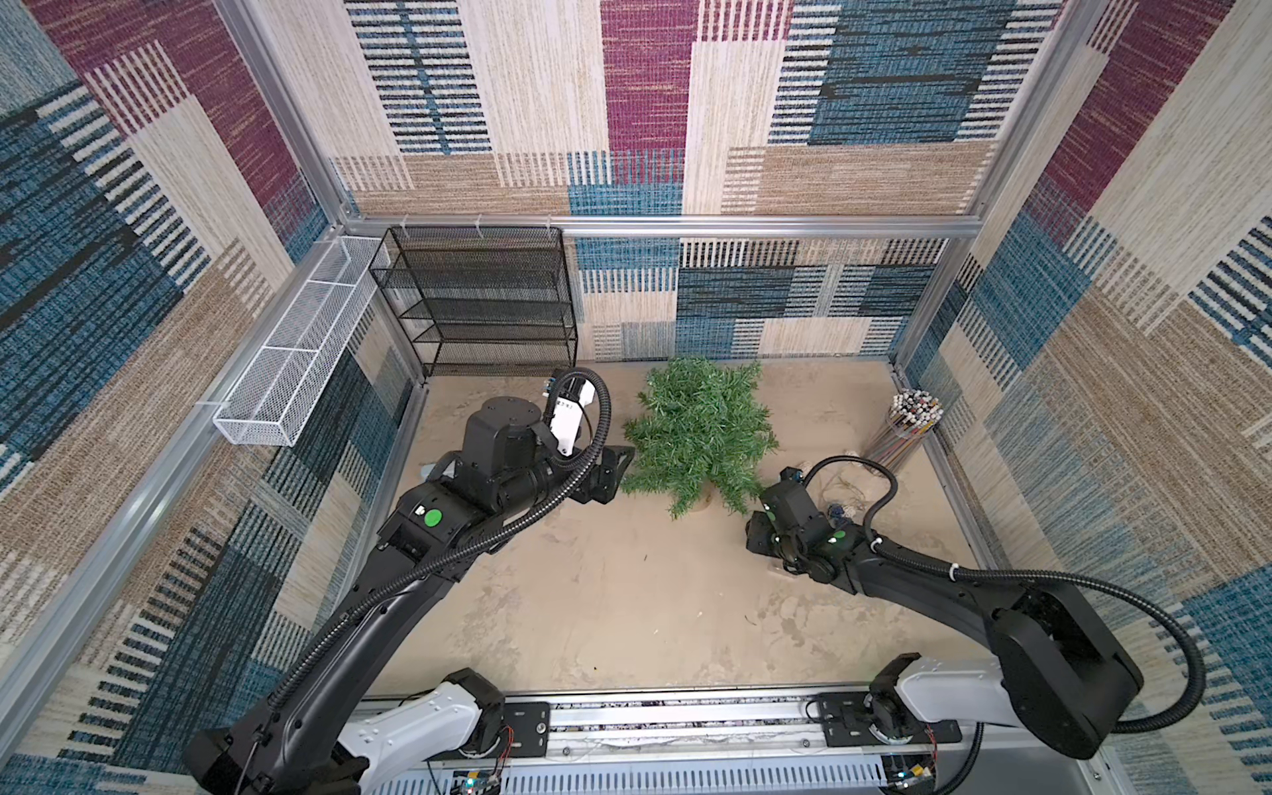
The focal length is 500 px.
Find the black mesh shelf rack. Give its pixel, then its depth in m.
(454, 292), 1.105 m
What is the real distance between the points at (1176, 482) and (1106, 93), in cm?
54.2
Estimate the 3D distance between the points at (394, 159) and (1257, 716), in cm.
139.0
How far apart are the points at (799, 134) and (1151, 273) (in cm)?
53.0
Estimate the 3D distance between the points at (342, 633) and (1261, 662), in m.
0.932
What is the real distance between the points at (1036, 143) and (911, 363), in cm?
51.8
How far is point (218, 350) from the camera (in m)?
0.685
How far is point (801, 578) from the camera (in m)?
0.893
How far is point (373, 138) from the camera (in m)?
0.843
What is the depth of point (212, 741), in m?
0.379
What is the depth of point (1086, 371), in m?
0.745
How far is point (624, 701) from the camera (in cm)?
78.5
